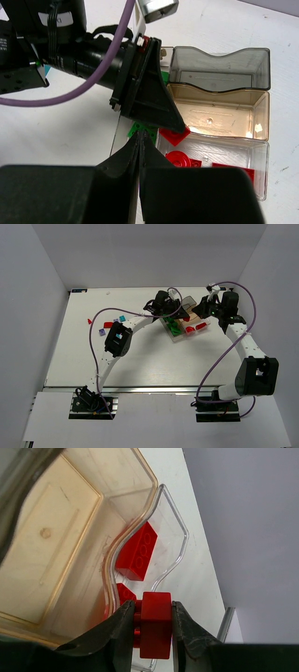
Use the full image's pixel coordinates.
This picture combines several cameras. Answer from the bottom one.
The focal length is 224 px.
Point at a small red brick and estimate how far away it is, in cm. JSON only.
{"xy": [155, 624], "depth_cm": 12.8}
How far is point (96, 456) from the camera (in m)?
0.194
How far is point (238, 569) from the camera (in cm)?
57.5
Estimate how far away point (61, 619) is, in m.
0.196
